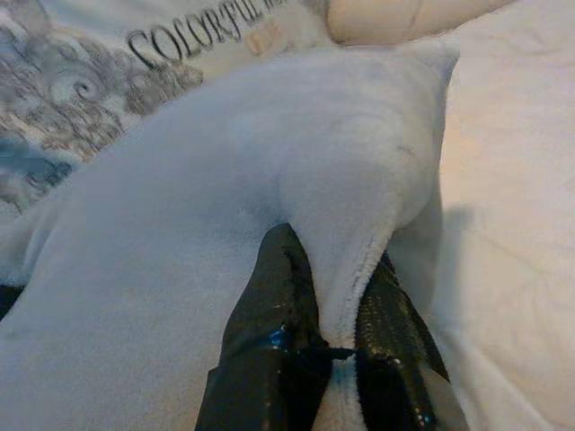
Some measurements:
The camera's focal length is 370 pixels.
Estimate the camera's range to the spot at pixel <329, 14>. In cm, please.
109 cm

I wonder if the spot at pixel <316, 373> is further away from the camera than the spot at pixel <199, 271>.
No

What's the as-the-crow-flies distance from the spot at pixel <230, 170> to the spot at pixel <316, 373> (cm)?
7 cm

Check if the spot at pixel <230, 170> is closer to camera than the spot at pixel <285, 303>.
No

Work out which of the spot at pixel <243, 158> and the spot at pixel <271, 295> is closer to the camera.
The spot at pixel <271, 295>

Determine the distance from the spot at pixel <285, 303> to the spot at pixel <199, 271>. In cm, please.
5 cm

